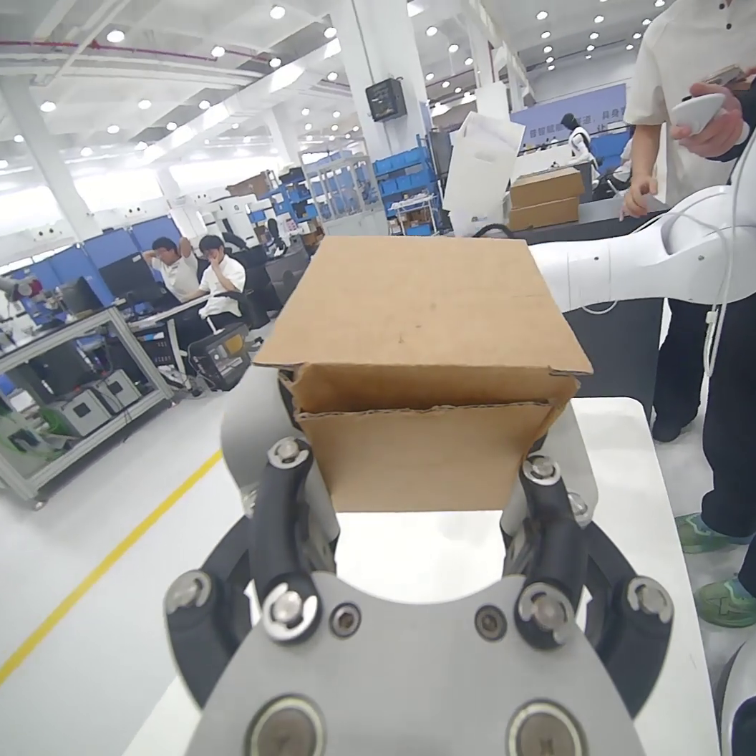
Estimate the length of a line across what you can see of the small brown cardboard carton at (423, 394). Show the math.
Physical size ≈ 10.5 cm
Endpoints: (423, 238), (423, 510)
Apparent size = 510 - 238 = 272 px
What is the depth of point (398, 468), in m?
0.110
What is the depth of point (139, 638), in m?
1.163
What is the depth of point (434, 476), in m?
0.115
